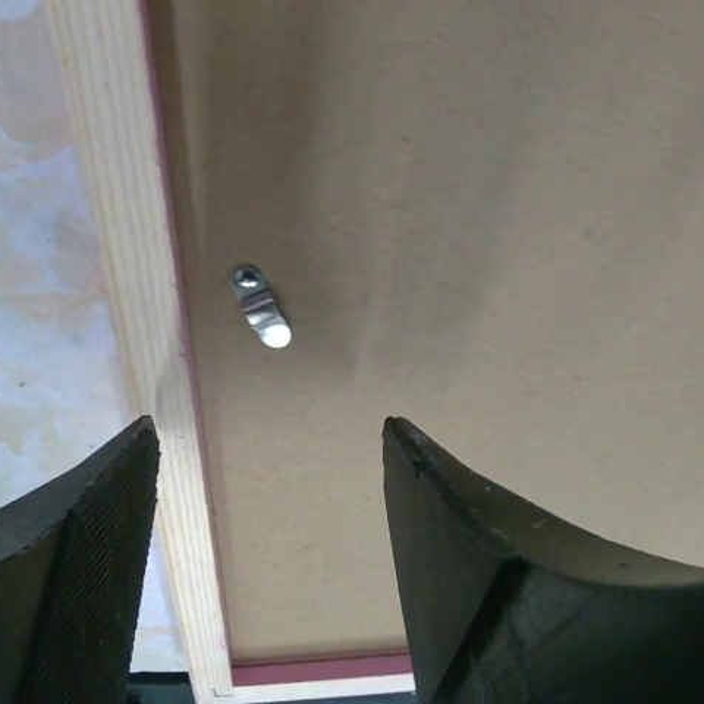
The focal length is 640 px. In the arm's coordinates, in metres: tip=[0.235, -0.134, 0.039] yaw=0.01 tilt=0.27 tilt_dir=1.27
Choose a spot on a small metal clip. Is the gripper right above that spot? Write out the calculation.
Small metal clip: pixel (250, 285)
Going straight down, the gripper lands at: (262, 362)
Offset right in the image ≈ -0.004 m
Offset up in the image ≈ 0.024 m
Image right, in the arm's axes = (cos(yaw), sin(yaw)) = (cos(0.01), sin(0.01)) = (1.000, 0.010)
Image up, in the arm's axes = (-sin(yaw), cos(yaw)) = (-0.010, 1.000)
Move = offset right × image right + offset up × image up = -0.004 × (1.000, 0.010) + 0.024 × (-0.010, 1.000) = (-0.004, 0.024) m
Goal = tip + move = (0.235, -0.134) + (-0.004, 0.024) = (0.231, -0.110) m
Length of the move = √((-0.004)² + 0.024²) = 0.024 m
Lined up (within 0.02 m)? 0.024 ≥ 0.02, so no
